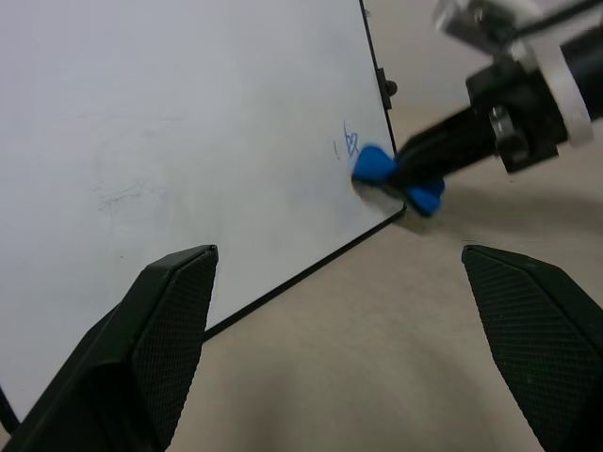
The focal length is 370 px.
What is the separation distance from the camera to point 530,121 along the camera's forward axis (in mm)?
199

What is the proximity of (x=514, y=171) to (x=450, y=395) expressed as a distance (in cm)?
14.1

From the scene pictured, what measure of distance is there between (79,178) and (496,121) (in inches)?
8.27

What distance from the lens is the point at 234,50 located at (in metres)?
0.212

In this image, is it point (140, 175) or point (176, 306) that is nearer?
point (176, 306)

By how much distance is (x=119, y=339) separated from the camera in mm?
61

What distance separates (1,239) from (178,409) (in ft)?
0.380

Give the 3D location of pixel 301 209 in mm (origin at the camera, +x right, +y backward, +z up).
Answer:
(0, -237, 11)

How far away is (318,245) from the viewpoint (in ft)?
0.801

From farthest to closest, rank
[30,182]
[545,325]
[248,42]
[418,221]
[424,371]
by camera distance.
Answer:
[418,221]
[248,42]
[424,371]
[30,182]
[545,325]

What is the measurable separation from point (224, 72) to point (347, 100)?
10.0 cm

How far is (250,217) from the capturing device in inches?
8.39

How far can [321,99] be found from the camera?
0.837 ft

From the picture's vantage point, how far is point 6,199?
14.3 centimetres

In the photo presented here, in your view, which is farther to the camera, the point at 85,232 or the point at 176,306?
the point at 85,232

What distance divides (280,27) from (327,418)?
224 millimetres

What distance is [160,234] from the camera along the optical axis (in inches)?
7.08

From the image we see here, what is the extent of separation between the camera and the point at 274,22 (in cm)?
23.2

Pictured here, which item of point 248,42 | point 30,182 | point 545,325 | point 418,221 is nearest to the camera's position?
point 545,325

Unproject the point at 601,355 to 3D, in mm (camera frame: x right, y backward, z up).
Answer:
(48, -58, -20)

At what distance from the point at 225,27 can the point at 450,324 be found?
20.5 cm

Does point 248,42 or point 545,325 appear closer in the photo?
point 545,325

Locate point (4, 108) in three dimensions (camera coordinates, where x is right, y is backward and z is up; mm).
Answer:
(-117, -144, 47)
